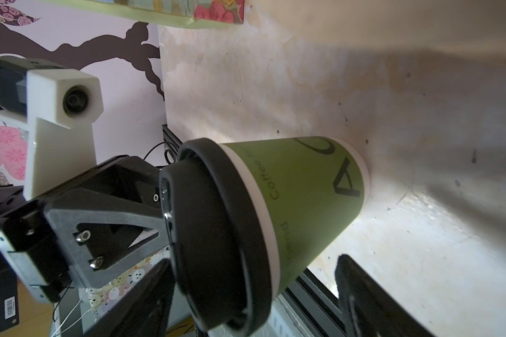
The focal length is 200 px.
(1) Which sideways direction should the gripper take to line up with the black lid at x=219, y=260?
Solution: Left
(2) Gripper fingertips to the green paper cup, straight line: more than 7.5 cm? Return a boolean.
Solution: False
